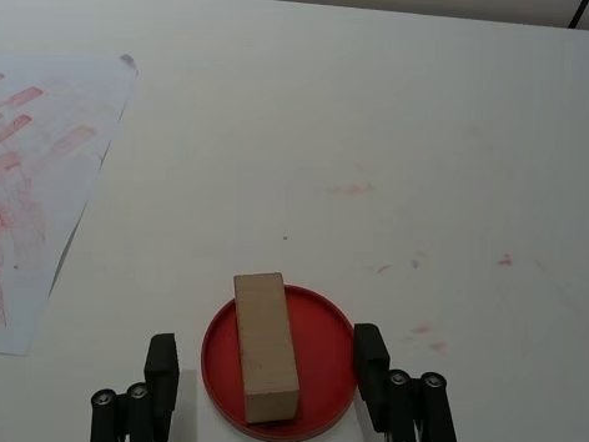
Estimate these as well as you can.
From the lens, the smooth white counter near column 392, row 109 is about 308 mm away.
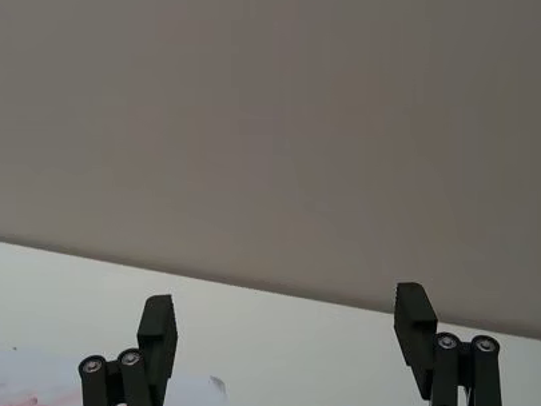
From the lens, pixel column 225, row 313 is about 429 mm away.
